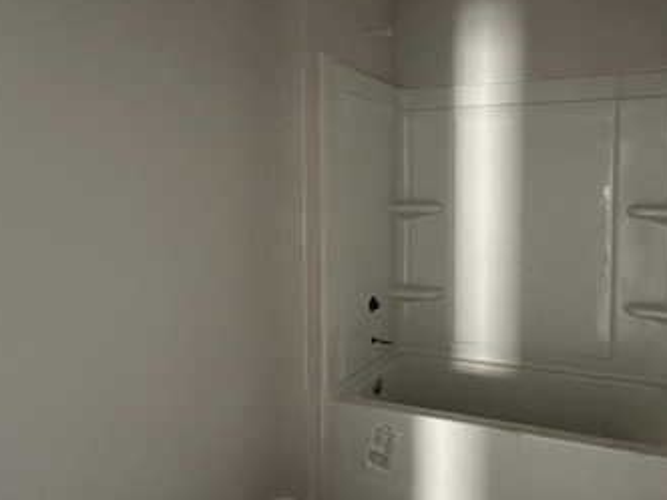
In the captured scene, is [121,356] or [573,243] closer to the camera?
[121,356]

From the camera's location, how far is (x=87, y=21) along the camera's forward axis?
137 cm

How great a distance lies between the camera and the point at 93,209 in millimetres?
1433

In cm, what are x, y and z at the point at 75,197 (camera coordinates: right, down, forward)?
(-62, -14, 139)

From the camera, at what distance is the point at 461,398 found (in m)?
2.44

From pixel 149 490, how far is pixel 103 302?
1.98 ft

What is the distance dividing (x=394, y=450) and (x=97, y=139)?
151cm

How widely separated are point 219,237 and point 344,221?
61 centimetres

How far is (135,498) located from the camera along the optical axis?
161 centimetres

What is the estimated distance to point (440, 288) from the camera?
8.46ft

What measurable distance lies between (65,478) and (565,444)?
4.88ft

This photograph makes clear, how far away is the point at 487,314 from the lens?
2.47 metres

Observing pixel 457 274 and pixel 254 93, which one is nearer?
pixel 254 93

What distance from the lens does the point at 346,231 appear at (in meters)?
2.22

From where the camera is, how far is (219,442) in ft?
6.05

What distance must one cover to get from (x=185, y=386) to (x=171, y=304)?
278 millimetres

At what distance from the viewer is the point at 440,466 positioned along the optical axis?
6.14ft

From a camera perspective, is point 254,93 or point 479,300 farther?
point 479,300

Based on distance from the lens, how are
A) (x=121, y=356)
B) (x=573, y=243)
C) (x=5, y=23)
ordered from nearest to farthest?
(x=5, y=23), (x=121, y=356), (x=573, y=243)

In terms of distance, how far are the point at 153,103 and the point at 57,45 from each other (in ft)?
0.92

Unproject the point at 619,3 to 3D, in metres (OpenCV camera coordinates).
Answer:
(1.37, -1.19, 1.95)

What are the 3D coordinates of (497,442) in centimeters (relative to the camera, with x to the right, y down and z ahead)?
(63, 71, 174)

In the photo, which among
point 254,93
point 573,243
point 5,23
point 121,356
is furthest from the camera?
point 573,243
